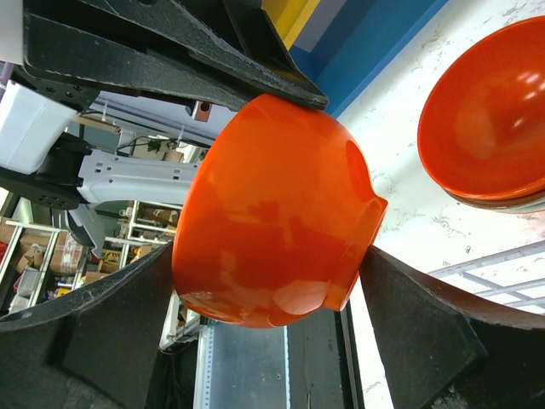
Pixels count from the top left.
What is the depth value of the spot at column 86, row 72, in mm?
Somewhere near 141 mm.
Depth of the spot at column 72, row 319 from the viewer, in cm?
Somewhere near 7.3 cm.
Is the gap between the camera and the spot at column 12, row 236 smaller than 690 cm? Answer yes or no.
Yes.
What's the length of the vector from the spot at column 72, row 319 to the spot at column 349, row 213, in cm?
Estimated: 8.8 cm.
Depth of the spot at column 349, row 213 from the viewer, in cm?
Estimated at 11.9 cm.
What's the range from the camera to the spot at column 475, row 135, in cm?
About 23.2 cm from the camera.
